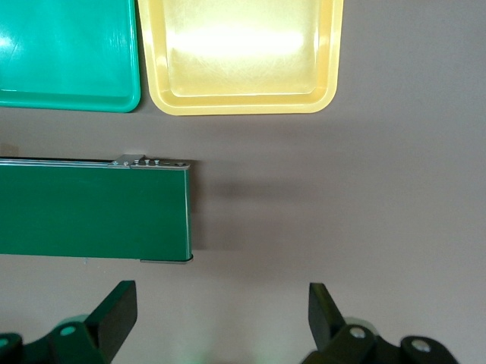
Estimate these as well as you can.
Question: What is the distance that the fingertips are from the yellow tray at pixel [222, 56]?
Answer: ~356 mm

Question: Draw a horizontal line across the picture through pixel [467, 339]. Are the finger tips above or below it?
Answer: above

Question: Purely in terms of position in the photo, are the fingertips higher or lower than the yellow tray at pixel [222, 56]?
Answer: lower

